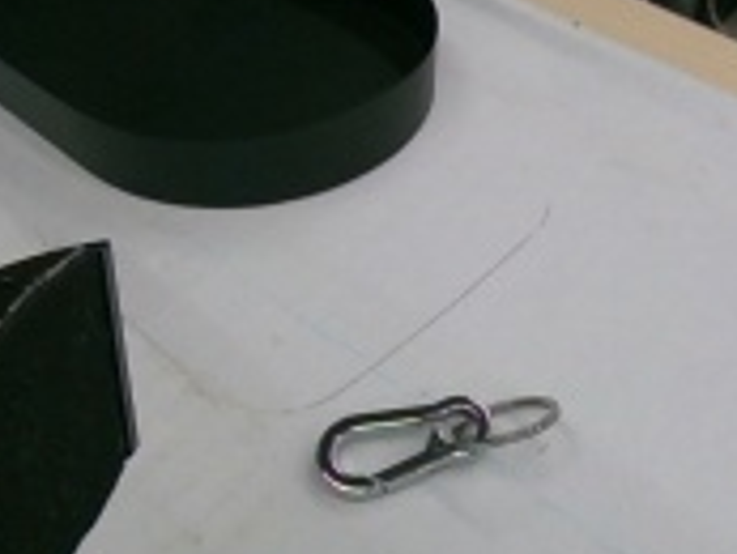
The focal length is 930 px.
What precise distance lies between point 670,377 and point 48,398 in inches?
8.96

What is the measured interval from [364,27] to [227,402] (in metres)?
0.204

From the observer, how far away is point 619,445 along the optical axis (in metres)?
0.259

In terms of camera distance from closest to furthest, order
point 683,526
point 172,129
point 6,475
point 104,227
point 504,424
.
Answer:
point 6,475
point 683,526
point 504,424
point 104,227
point 172,129

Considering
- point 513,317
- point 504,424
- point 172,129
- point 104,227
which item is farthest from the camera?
point 172,129

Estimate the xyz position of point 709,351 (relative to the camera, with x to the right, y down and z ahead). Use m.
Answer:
(0.107, 0.023, 0.281)

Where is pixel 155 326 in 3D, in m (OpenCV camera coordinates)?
(-0.065, 0.015, 0.298)

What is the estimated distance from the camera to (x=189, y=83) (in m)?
0.389

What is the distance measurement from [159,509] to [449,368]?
9.1cm

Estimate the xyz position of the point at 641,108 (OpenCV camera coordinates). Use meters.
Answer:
(0.113, -0.069, 0.369)

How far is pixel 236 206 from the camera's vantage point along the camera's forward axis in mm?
333

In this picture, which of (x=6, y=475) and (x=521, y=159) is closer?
(x=6, y=475)

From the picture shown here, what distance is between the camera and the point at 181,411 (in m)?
0.275

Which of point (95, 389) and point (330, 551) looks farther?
point (330, 551)

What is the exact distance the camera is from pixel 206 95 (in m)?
0.382

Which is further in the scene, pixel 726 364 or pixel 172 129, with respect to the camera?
pixel 172 129

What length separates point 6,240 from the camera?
1.072 feet

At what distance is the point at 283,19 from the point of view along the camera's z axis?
421mm

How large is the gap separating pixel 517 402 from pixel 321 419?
0.057m

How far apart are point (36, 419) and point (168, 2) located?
38.6 cm

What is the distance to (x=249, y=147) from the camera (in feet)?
1.027

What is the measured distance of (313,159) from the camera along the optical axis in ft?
1.067

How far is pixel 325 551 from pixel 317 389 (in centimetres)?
5.2
